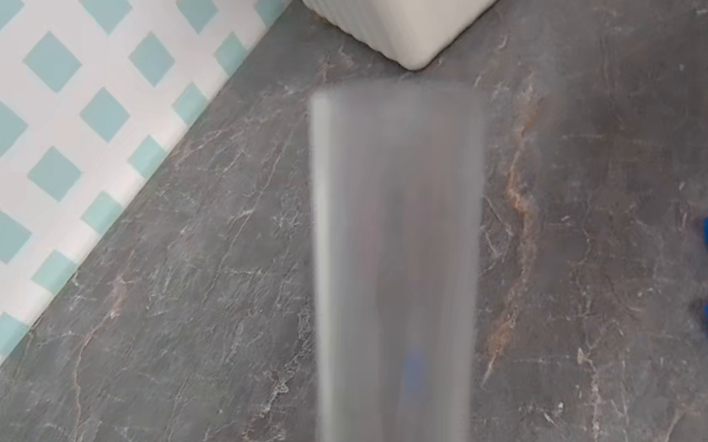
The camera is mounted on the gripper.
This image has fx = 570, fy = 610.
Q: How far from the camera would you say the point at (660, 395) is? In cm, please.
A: It's about 22 cm away.
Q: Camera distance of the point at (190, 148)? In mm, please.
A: 486 mm.
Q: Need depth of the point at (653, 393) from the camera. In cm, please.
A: Around 22 cm.
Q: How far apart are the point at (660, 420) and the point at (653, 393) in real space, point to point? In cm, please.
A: I get 1 cm.
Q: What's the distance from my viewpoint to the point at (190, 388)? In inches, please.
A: Maybe 13 in.
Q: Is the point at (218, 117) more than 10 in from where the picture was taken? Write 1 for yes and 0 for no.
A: 1
